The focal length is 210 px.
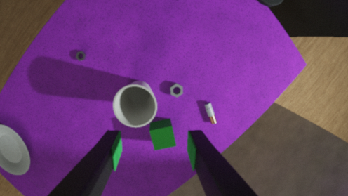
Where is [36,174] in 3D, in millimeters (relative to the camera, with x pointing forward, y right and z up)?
(473, -388, -223)

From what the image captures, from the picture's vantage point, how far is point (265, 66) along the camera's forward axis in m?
0.457

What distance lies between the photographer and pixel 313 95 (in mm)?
1235

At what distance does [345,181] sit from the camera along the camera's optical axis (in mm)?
457

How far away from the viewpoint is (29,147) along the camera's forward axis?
452 millimetres

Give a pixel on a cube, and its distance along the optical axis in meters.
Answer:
[162, 134], 0.422 meters

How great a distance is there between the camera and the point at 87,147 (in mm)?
465

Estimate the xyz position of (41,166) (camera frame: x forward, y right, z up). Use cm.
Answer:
(46.8, -36.1, -19.1)

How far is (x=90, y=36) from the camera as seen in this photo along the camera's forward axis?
1.328 ft

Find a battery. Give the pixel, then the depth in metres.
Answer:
(210, 112), 0.455 metres

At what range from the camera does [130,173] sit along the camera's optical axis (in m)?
0.492

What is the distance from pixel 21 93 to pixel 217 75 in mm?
475

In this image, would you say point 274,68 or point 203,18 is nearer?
point 203,18

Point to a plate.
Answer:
[9, 149]

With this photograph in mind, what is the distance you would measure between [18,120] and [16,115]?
0.016 metres

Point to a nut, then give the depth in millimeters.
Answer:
(176, 93), 445 millimeters

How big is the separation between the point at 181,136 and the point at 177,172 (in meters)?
0.101

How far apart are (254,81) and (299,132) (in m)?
0.497

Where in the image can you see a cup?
[135,105]

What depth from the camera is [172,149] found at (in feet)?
1.591
